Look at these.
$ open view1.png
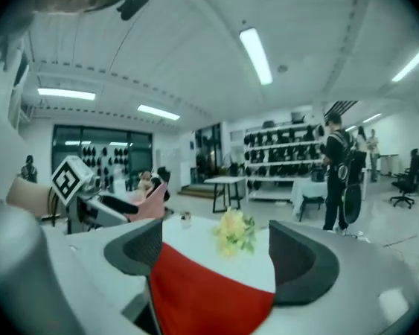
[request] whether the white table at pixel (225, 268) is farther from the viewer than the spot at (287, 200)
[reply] no
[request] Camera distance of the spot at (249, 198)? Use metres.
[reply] 2.99 meters
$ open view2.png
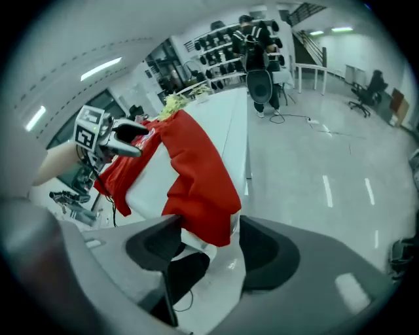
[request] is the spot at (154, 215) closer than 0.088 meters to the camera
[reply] no
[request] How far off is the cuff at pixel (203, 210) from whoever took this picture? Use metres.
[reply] 0.12 meters
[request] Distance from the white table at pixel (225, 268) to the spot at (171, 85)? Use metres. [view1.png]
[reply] 2.97 meters
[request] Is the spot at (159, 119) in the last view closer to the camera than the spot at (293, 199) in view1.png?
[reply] yes
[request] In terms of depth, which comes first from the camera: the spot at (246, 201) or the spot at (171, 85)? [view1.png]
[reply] the spot at (171, 85)
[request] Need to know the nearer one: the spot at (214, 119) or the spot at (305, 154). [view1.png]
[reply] the spot at (305, 154)
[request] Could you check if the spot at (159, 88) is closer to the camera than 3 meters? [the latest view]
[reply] no
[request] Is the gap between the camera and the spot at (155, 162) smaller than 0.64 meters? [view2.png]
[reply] yes
